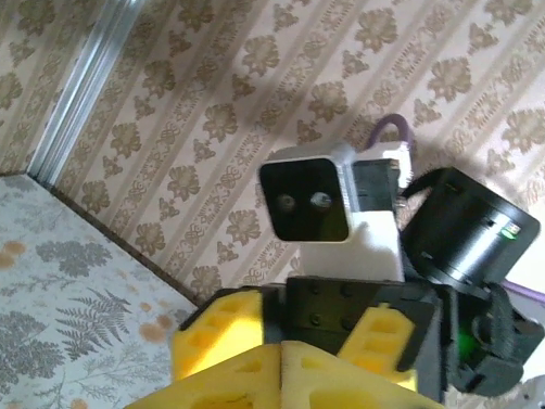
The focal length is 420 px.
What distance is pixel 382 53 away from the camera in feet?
2.246

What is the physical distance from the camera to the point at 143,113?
798mm

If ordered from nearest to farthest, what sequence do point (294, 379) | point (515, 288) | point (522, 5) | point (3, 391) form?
1. point (294, 379)
2. point (515, 288)
3. point (3, 391)
4. point (522, 5)

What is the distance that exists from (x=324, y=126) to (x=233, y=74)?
0.184 meters

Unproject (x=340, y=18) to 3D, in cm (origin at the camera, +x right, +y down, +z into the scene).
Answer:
(11.1, -30.3, 69.2)

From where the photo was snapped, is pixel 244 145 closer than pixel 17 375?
No

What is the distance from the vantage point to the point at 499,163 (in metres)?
0.669

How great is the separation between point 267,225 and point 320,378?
2.302 ft

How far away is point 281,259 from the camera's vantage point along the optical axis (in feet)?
2.556

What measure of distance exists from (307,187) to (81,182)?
0.777 meters

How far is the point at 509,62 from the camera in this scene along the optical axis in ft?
2.113

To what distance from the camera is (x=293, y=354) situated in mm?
83

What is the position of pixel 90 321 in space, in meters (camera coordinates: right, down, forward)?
(-0.257, 0.166, 0.592)

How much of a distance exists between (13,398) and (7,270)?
0.206 m

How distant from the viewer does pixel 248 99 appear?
74.8 centimetres

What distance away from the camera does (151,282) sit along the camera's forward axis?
0.753m

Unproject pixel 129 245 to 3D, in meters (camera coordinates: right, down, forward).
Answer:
(-0.288, 0.084, 0.852)

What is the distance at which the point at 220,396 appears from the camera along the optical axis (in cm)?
7.1

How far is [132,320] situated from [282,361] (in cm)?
62.2

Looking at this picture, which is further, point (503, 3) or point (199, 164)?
point (199, 164)

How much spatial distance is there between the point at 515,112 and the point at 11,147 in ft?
2.809

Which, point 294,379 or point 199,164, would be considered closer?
point 294,379

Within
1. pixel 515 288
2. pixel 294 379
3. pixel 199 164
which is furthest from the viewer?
pixel 199 164
